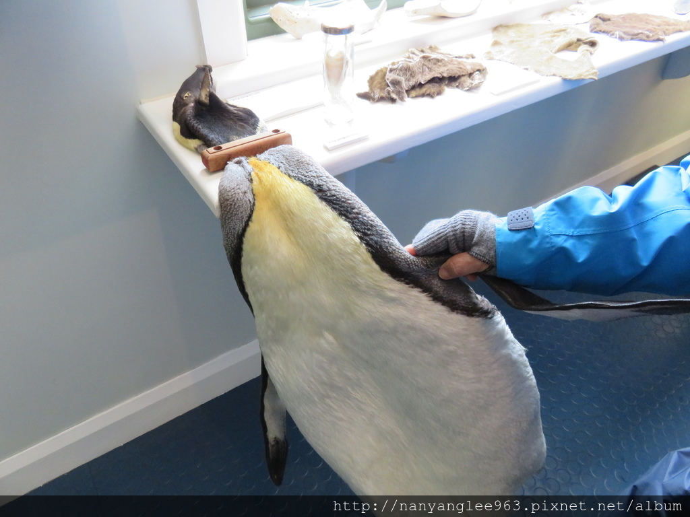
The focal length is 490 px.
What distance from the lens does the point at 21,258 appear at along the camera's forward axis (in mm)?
836

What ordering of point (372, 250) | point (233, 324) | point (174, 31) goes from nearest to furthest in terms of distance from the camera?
point (372, 250) → point (174, 31) → point (233, 324)

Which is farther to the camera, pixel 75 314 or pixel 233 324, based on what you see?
pixel 233 324

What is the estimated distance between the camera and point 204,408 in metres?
1.26

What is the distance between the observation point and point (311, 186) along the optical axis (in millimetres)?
548

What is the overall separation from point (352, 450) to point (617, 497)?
753 millimetres

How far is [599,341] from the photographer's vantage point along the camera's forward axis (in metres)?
1.34

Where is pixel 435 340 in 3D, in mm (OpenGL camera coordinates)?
(102, -92, -550)

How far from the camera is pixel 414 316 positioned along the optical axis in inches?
21.4

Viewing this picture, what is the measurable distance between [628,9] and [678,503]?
110cm

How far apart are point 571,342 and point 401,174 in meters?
0.67

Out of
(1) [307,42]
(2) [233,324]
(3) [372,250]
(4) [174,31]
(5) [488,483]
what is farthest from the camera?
(2) [233,324]

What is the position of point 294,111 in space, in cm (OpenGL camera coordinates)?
(-8, 24, -80)

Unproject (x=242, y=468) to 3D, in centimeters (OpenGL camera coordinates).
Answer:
(-23, -48, -112)

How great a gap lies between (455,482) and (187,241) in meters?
0.67

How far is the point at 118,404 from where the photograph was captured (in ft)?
3.74

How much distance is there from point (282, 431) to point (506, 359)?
34 centimetres

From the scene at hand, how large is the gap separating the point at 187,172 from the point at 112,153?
0.75ft

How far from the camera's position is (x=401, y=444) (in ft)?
2.07

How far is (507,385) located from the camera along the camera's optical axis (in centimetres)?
59

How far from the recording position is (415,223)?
132cm

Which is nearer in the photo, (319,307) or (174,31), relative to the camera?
(319,307)

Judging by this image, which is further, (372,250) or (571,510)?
(571,510)
